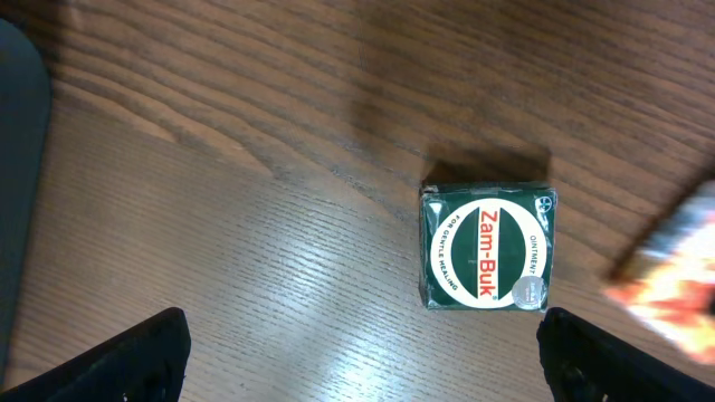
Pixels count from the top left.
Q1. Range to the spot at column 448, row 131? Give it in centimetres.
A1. Estimated at 19.1 cm.

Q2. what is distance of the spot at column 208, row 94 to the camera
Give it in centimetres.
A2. It's 20.1 cm away.

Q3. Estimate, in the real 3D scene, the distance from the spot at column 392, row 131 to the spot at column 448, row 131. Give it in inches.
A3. About 1.2 in.

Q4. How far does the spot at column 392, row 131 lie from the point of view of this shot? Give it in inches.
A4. 7.6 in.

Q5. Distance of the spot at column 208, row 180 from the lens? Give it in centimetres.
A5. It's roughly 21.0 cm from the lens.

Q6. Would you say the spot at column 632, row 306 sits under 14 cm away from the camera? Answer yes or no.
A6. No

